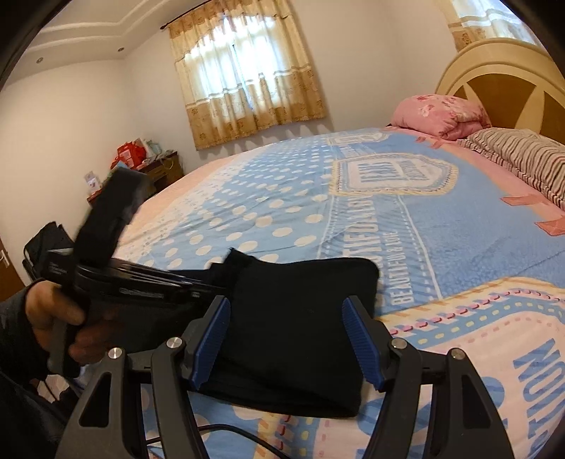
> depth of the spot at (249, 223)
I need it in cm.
around 40.0 centimetres
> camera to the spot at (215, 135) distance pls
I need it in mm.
around 2192 millimetres
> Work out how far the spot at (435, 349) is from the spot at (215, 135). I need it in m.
around 2.617 metres
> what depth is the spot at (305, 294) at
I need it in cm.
around 18.8 centimetres
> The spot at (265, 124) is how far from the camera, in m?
around 2.046 metres
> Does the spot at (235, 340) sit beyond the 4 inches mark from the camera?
yes
